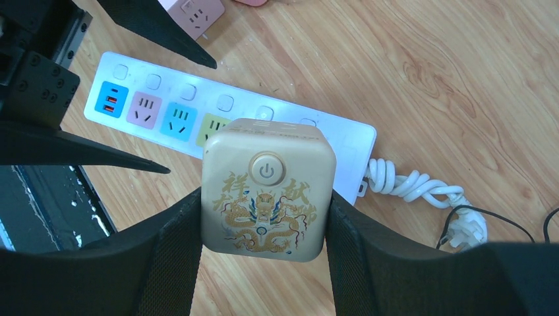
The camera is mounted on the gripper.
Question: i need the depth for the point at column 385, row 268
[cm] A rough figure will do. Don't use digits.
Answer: six centimetres

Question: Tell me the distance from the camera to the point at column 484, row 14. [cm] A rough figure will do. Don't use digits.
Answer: twenty-seven centimetres

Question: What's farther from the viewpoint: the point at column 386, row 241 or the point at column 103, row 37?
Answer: the point at column 103, row 37

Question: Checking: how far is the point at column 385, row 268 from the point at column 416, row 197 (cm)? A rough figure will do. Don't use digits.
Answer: twenty-one centimetres

